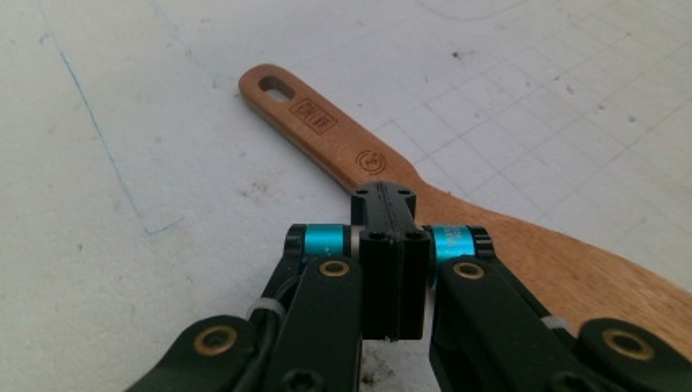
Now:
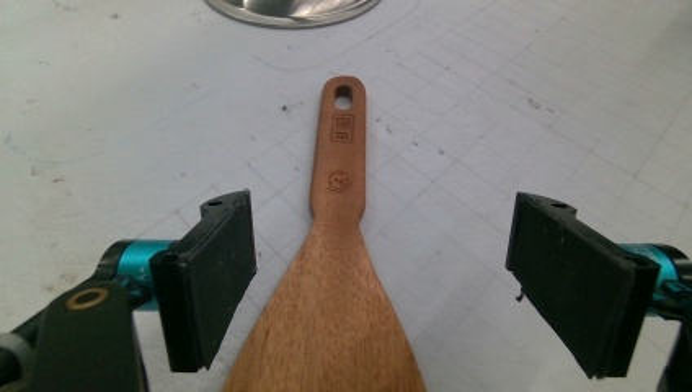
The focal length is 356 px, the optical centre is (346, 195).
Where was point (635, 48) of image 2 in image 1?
out of view
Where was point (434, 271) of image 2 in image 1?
[640, 239]
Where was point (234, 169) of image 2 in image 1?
[411, 106]
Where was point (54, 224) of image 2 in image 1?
[241, 135]
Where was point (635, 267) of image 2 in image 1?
on the gripper
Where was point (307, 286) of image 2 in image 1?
[511, 230]
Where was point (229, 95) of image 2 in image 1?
[396, 35]
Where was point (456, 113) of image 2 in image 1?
[644, 81]
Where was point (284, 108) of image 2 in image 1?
[456, 55]
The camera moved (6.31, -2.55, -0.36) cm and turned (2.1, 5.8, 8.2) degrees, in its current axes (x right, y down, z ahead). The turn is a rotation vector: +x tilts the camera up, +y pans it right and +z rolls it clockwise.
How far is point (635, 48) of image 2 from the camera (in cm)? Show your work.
Match in image 1: out of view, so can't triangulate
Estimated depth ≈ 24.9 cm
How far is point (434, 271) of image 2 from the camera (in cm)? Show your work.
Match in image 1: (640, 239)
Lens distortion: small
Corrected for the turn = (640, 239) rotated by (-2.1, -5.8, -8.2) degrees = (589, 212)
Parallax in x = 589 - 434 = 155 px
Pixels from centre = 589 - 346 = 243 px
Depth = (focal length · move right - pixels from centre · move ahead) / parallax = (356 · 6.31 - 243 · (-0.36)) / 155 = (2246.36 - (-87.48)) / 155 = 2333.84 / 155 = 15.1 cm
